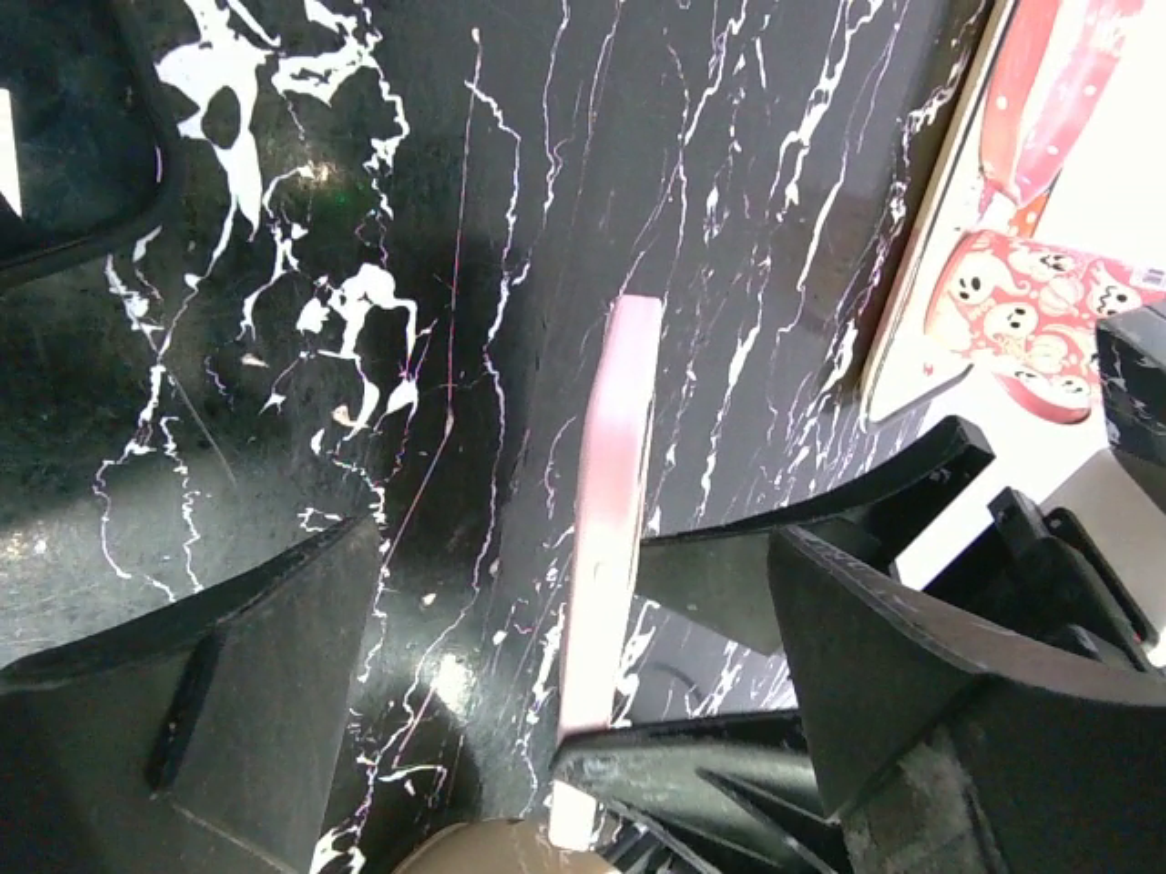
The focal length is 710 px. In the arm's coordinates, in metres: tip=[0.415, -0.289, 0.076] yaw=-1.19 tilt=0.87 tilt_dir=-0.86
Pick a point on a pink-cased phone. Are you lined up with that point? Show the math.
Pink-cased phone: at (616, 426)
Going straight down, the gripper lands at: (576, 535)
Error right in the picture ≈ 0.003 m
Error up in the picture ≈ 0.029 m
Picture right, in the arm's axes = (cos(yaw), sin(yaw)) = (cos(-1.19), sin(-1.19)) = (0.372, -0.928)
Picture up, in the arm's axes = (-sin(yaw), cos(yaw)) = (0.928, 0.372)
Move = error right * picture right + error up * picture up = 0.003 * (0.372, -0.928) + 0.029 * (0.928, 0.372) = (0.028, 0.008) m
New position = tip + move = (0.415, -0.289) + (0.028, 0.008) = (0.443, -0.281) m
Distance to move = sqrt(0.028^2 + 0.008^2) = 0.029 m
Lined up (within 0.02 m)? 0.029 >= 0.02, so no
